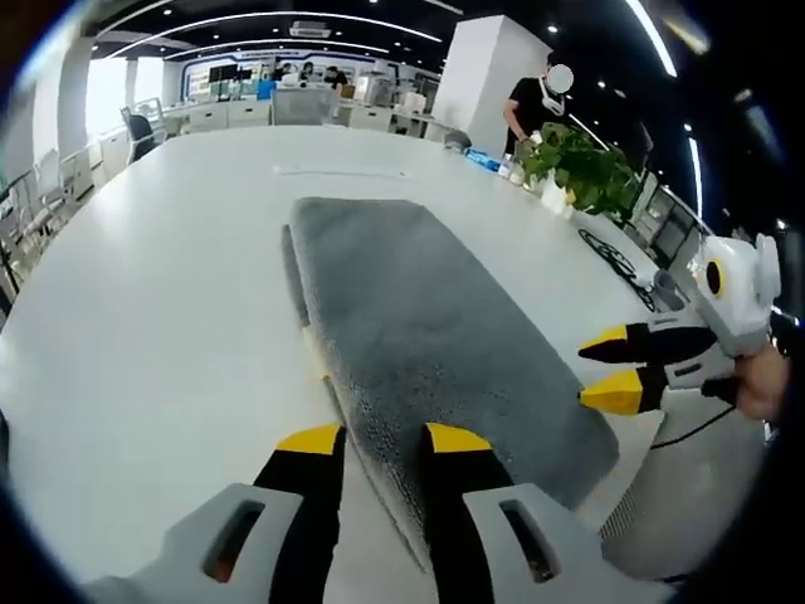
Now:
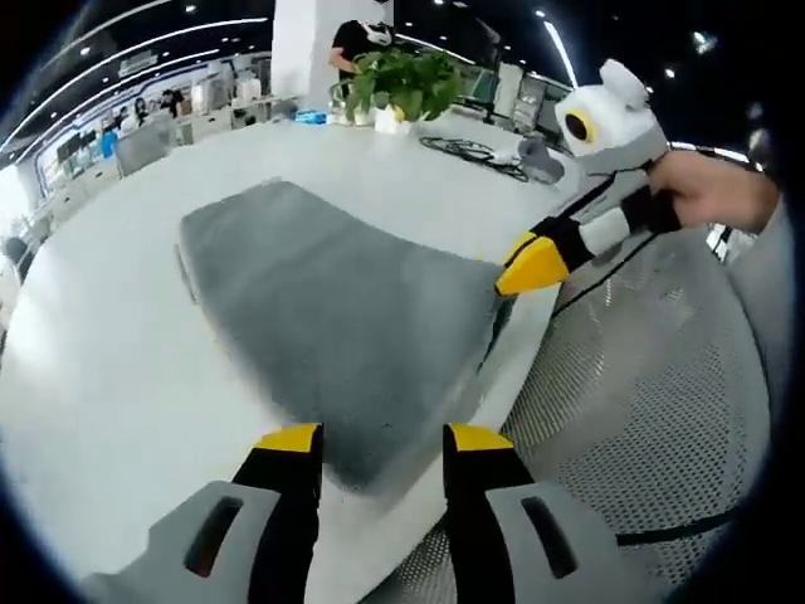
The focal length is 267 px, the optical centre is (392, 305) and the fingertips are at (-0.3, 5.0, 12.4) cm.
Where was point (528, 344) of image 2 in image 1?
[623, 466]
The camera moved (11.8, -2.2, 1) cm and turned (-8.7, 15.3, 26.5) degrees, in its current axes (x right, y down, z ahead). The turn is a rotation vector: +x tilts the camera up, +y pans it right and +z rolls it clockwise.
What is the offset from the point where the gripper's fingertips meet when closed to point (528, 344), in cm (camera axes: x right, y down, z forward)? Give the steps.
Match in image 1: (623, 466)
Lens distortion: too large to triangulate
Estimated depth ≈ 20.9 cm
Right of the camera ≈ 11.9 cm
Down from the camera ≈ 3.4 cm
Offset = (right, down, depth) − fingertips = (11.9, 3.4, 20.9) − (-0.3, 5.0, 12.4) = (12.2, -1.6, 8.5) cm
Between the fingers? no
